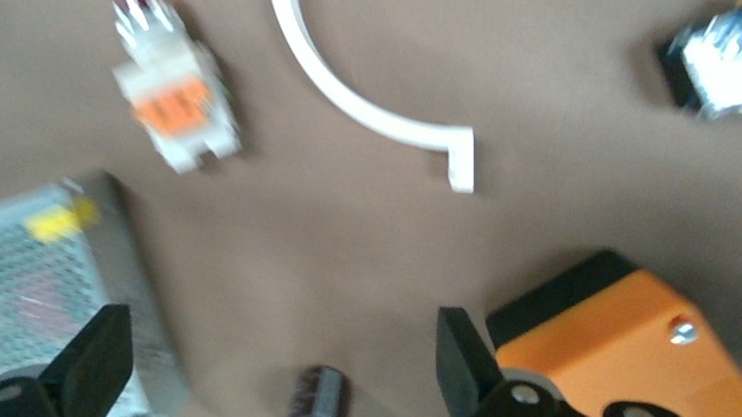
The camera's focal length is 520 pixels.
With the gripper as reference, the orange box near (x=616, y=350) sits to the right.
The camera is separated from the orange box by 19.1 centimeters.
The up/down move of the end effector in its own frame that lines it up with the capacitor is 6.7 centimeters down.
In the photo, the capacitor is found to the right of the gripper.
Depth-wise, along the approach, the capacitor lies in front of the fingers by 6.2 centimeters.
